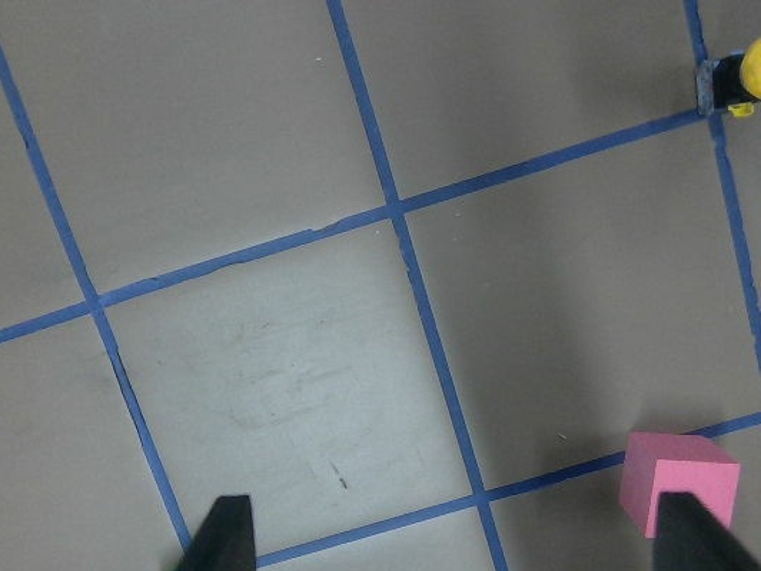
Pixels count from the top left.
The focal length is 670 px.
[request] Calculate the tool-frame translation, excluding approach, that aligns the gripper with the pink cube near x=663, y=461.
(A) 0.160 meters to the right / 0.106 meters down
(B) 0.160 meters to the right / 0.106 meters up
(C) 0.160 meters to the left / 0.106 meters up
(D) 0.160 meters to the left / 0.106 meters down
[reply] A
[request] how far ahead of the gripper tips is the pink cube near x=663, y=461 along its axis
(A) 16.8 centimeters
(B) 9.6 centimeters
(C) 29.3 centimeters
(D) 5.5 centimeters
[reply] C
